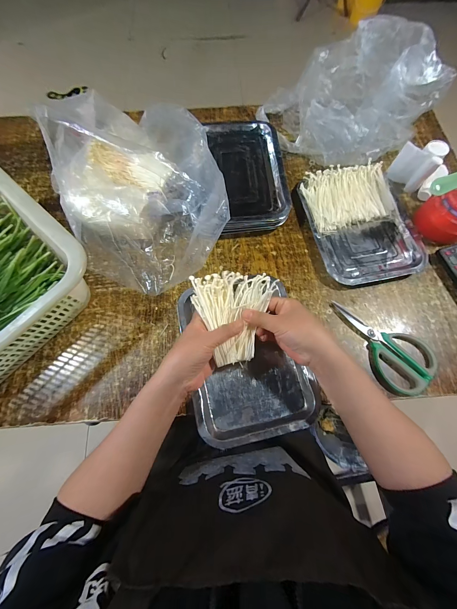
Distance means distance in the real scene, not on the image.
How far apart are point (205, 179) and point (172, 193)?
0.213ft

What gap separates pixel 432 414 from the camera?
3.215 feet

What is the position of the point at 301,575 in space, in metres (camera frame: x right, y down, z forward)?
(0.056, 0.207, 0.189)

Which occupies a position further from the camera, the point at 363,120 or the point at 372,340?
the point at 363,120

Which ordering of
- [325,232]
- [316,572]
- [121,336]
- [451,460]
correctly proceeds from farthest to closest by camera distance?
[451,460] → [325,232] → [121,336] → [316,572]

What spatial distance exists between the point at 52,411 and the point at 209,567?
0.326 meters

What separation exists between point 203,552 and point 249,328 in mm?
235

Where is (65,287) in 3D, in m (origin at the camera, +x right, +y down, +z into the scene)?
(-0.211, -0.021, 0.321)

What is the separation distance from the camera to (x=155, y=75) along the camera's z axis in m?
1.736

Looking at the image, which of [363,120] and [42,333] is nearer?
[42,333]

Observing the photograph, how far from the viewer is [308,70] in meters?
0.547

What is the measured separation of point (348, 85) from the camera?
60.4 cm

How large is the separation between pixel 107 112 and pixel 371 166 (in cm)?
48.2

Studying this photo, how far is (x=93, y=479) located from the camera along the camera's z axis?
28.3 centimetres

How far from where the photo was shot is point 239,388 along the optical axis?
389 mm

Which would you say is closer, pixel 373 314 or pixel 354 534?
pixel 354 534

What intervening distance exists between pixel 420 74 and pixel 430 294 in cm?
38.9

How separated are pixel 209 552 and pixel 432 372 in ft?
1.284

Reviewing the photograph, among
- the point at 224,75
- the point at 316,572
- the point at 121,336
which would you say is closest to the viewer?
the point at 316,572

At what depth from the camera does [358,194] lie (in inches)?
19.34

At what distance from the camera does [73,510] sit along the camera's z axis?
27.1cm

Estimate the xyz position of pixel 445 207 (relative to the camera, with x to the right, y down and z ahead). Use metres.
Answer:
(0.373, -0.167, 0.425)

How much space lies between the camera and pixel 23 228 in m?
0.429
